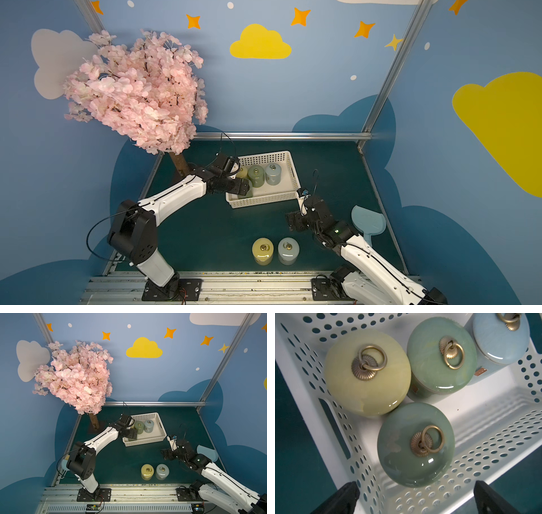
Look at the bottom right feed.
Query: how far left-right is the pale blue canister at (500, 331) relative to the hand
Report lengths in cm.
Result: Looks like 9.2 cm to the right.
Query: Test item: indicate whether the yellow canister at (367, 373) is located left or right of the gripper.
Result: Left, judging by the image.
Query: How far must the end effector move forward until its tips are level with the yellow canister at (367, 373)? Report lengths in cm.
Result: The yellow canister at (367, 373) is 4.4 cm ahead.
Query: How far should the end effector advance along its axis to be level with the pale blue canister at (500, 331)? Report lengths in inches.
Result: 3.7 in or so.
